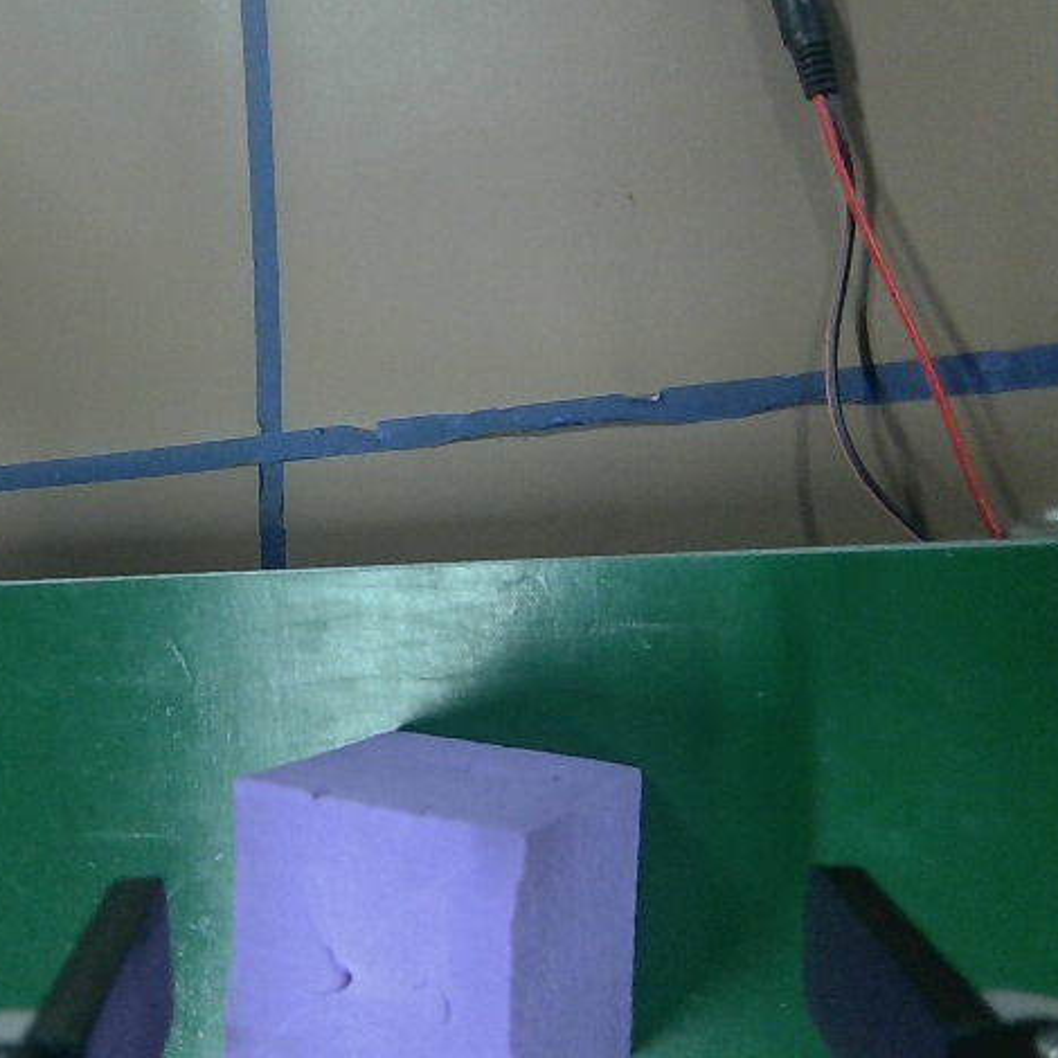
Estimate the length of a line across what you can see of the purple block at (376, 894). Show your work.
Physical span ≈ 7.8 cm
Edges: (232, 894), (635, 894)
Span in the image = 635 − 232 = 403 px
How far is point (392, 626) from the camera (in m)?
0.240
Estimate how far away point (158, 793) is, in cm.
27.4
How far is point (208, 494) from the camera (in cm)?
35.4
